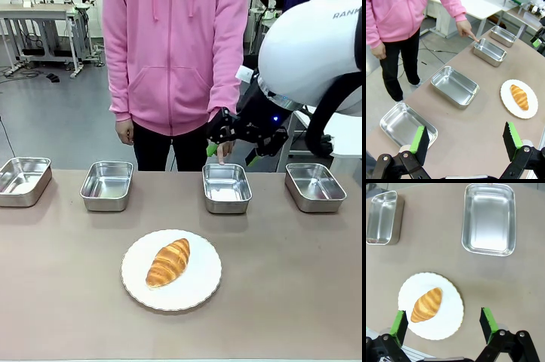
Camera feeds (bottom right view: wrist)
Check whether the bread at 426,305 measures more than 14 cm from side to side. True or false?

false

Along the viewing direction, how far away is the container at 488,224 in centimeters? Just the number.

32.8

